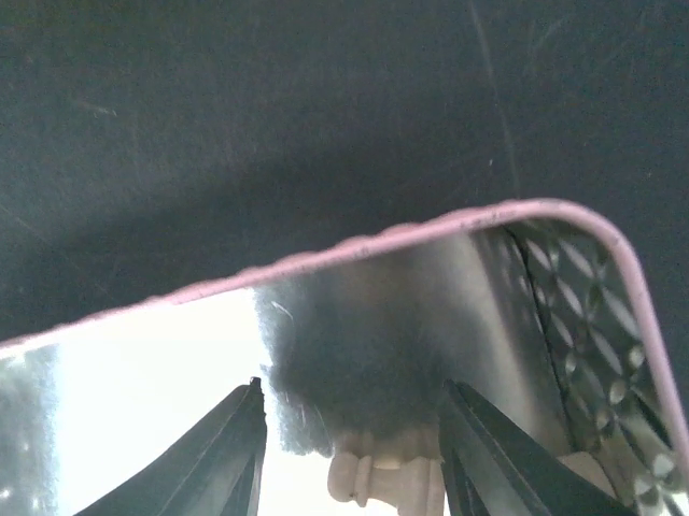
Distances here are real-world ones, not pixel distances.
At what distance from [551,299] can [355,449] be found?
0.06 meters

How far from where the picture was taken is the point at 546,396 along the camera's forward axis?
10.2 cm

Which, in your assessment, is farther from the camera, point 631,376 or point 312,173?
point 312,173

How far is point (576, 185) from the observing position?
4.07 inches

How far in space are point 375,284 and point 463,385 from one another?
0.106 ft

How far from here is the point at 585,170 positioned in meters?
0.10

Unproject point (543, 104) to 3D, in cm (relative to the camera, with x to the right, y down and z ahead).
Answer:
(5.0, -3.8, 10.3)

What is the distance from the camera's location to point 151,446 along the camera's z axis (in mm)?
113

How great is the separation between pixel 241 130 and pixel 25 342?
3.32 inches

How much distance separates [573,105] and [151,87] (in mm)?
108

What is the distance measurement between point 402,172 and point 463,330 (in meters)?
0.04

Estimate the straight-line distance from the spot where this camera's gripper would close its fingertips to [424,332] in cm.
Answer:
2.5

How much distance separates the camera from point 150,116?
0.11m

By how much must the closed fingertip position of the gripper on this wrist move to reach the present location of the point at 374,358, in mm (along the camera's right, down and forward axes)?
(6, -8, 11)

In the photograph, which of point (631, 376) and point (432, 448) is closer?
point (631, 376)

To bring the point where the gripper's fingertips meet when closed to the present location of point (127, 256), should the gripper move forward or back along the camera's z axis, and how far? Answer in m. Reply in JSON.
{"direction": "forward", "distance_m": 0.019}

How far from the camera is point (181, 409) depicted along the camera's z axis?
11.2 centimetres

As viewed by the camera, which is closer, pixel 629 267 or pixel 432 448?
pixel 629 267

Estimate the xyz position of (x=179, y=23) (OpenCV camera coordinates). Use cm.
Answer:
(-4.2, -6.2, 11.0)

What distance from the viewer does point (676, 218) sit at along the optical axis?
0.10 m

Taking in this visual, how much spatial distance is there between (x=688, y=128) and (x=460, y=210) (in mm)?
57

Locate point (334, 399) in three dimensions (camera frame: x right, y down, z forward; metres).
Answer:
(-0.002, 0.036, 0.108)

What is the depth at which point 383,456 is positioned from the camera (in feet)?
0.35

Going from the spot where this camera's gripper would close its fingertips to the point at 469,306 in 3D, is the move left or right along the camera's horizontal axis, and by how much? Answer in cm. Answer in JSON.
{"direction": "right", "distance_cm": 2.9}

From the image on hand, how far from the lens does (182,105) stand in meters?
0.11
